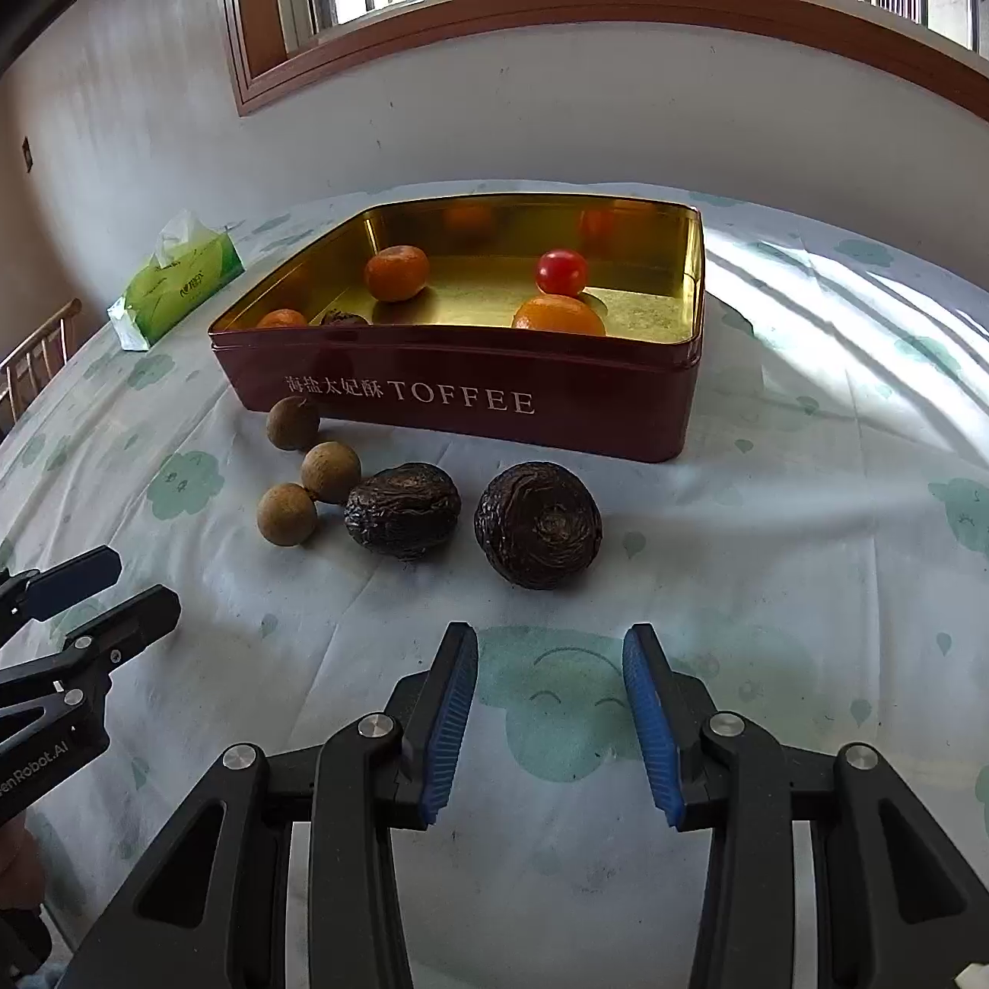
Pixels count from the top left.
1. Suppose you list the objects from nearest to farthest relative to the camera. Is the wrinkled dark fruit at [536, 516] listed earlier than the cherry tomato at [561, 272]?
yes
2. A robot ignoring depth compares the image sizes of the cherry tomato at [561, 272] and the wrinkled dark fruit at [536, 516]. Would it underestimate or overestimate the true size of the cherry tomato at [561, 272] relative to the wrinkled dark fruit at [536, 516]?
underestimate
